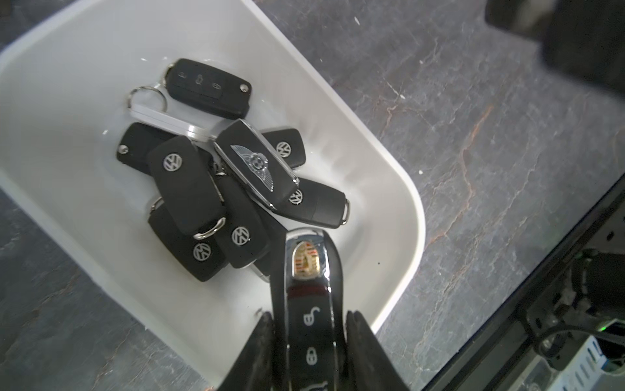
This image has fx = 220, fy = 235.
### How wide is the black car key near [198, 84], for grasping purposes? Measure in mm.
35

